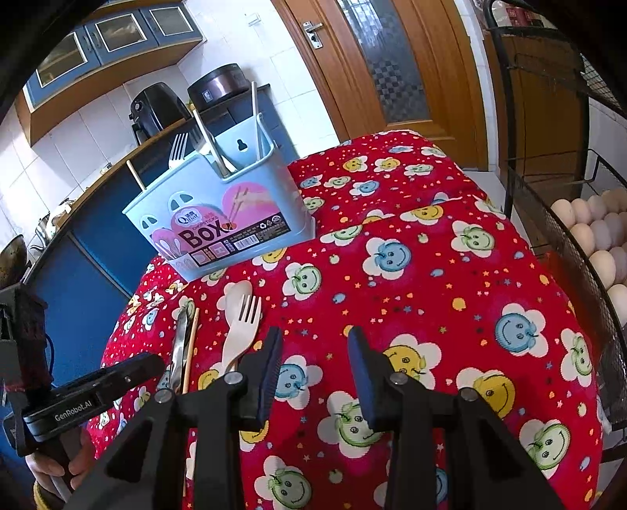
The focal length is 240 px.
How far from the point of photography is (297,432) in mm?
123

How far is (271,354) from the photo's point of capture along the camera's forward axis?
9.7 centimetres

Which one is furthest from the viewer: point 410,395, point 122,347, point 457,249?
point 122,347

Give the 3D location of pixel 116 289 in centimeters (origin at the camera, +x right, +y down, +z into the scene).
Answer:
(-57.4, 4.8, 52.0)

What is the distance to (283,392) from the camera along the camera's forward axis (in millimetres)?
145

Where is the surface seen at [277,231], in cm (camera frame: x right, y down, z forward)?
(-3.7, -4.1, 23.7)

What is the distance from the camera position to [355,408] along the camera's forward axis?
0.394ft

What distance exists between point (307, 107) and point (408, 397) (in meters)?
1.46

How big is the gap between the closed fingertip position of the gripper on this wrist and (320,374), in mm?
33

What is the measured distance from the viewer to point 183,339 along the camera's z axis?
0.696 feet

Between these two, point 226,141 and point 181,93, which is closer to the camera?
point 226,141

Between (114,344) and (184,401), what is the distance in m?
0.36

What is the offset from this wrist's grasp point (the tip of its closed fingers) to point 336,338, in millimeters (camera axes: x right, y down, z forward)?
(14, 8, 29)

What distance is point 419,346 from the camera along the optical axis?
12.8cm

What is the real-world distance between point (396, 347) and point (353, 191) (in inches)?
8.50

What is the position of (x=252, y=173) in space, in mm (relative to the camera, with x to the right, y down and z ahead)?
(-54, -85, 192)

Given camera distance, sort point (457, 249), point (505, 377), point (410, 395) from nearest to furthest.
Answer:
1. point (410, 395)
2. point (505, 377)
3. point (457, 249)

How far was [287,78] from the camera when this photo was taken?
1.02 m

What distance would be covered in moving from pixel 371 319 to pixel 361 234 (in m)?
0.08

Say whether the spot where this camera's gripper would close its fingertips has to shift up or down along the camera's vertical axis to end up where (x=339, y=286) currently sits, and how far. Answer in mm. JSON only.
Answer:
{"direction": "up", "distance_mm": 26}

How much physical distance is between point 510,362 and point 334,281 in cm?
14.2

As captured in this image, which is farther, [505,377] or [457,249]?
[457,249]

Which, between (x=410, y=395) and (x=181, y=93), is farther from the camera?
(x=181, y=93)

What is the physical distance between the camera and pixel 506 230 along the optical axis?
15.3 centimetres

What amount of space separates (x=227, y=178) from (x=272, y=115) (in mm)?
1273

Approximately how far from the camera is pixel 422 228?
0.18 metres

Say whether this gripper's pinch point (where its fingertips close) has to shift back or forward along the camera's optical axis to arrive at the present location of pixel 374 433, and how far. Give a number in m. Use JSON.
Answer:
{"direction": "back", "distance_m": 0.022}
